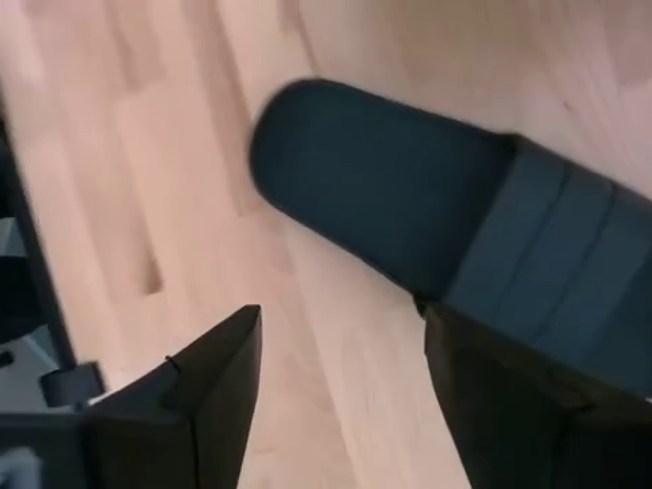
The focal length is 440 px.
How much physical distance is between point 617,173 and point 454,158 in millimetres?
79

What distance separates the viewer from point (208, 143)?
0.951 feet

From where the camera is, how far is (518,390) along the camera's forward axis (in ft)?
0.225

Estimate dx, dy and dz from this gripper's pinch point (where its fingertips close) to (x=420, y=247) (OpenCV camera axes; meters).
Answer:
(0.049, -0.017, 0.142)

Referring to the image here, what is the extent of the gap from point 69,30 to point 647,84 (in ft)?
1.195

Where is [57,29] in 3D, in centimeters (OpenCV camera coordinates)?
(-19.9, -16.0, 31.2)

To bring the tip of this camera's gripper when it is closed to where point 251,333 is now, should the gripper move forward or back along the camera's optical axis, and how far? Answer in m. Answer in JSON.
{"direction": "back", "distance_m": 0.022}

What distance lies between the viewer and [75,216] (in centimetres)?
32.9

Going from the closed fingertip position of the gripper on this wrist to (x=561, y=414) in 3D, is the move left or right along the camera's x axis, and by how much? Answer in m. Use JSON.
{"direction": "right", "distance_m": 0.027}

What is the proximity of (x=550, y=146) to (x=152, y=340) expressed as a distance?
287 millimetres

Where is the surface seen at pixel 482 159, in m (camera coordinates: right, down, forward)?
(0.082, -0.045, 0.237)

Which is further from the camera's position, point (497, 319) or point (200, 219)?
point (200, 219)

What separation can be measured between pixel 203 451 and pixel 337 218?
0.207 m

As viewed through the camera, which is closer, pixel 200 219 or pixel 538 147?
pixel 538 147

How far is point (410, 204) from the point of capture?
9.85 inches

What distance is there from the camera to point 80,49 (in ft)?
1.012

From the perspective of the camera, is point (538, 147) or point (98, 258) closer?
point (538, 147)

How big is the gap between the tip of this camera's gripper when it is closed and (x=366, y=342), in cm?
16.9

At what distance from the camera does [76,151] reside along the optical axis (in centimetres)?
32.1

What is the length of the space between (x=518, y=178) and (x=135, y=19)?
0.267m

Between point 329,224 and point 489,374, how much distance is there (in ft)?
0.632

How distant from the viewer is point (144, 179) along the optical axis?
12.07 inches

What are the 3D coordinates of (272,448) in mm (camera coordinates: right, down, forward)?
(-37, 141, 299)

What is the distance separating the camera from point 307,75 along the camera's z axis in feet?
0.875

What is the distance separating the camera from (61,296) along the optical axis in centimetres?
33.7
